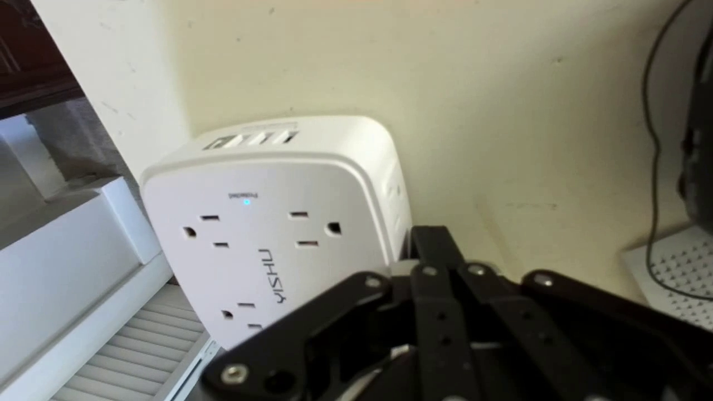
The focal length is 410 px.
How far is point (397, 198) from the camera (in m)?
0.162
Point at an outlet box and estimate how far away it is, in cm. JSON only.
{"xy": [276, 198], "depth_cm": 14.7}
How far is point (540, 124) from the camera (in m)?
0.151
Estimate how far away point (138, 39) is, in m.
0.173
